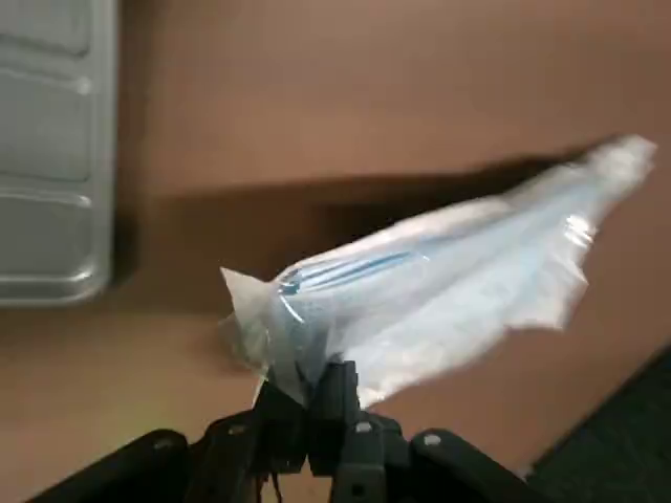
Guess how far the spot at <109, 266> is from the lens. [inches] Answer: 6.4in
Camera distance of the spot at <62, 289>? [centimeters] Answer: 16.1cm
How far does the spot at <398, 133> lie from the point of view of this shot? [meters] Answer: 0.168m
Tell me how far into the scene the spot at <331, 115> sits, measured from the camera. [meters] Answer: 0.153m
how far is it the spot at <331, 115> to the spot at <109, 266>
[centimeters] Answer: 10.6cm
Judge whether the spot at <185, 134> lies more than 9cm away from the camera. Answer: Yep
